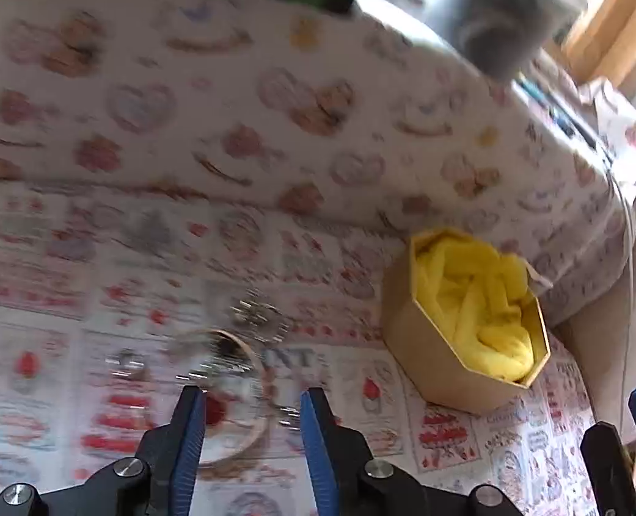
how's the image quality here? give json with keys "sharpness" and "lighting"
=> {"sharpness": "a bit soft and blurry", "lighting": "dim and uneven, with a brighter patch near the top right"}
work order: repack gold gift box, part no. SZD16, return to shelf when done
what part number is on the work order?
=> SZD16
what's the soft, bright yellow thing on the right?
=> a bunched-up yellow cloth
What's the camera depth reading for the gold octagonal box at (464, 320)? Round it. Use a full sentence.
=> By my estimate, the gold octagonal box at (464, 320) is 25 centimetres from the camera.
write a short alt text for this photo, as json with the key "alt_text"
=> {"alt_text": "black and blue gripper fingers in front of a patterned cloth with shiny metal pieces, a round hoop and a gold box holding yellow fabric"}
